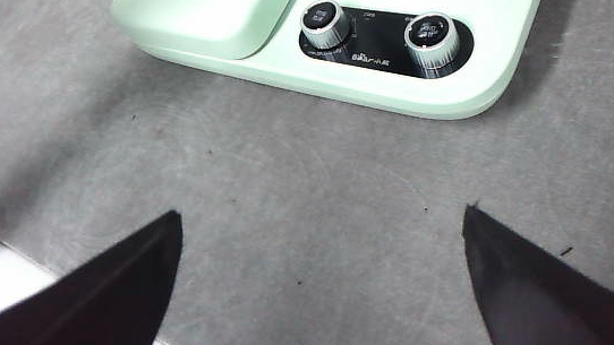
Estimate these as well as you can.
(1) If a marble started at the lid at (178,2) and rolled straight toward the left edge of the photo, would it cross the photo's centre line?
Solution: no
(2) Seen from the wrist camera, should the robot steer its gripper right or left to retreat from the lid at (178,2)?
Solution: right
